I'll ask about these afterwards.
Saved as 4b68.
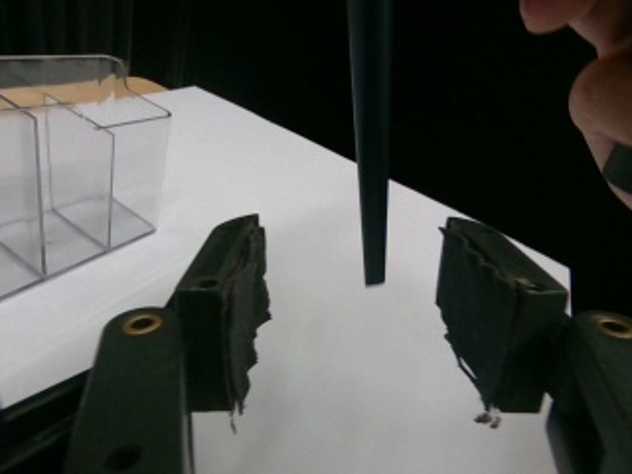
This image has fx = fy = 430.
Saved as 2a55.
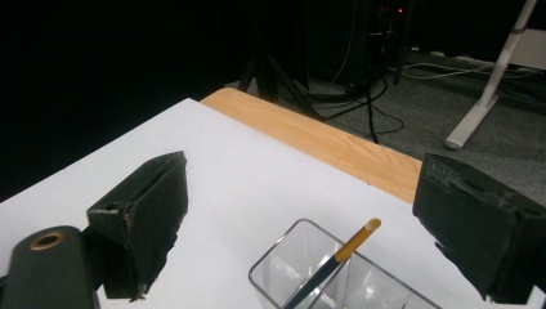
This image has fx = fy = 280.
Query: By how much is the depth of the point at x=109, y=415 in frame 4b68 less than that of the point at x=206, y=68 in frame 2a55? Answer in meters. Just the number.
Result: 1.344
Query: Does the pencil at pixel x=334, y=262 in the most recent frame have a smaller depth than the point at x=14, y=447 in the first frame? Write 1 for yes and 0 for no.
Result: 0
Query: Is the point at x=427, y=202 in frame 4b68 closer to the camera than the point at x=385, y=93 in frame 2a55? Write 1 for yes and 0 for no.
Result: 1
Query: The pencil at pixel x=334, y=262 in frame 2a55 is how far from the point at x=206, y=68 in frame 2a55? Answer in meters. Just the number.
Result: 1.356
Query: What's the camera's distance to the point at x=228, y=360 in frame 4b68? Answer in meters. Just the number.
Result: 0.075
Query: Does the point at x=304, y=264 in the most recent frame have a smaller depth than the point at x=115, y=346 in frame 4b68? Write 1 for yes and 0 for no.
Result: 0
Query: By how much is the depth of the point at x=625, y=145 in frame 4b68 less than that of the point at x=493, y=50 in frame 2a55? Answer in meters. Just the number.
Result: 1.560
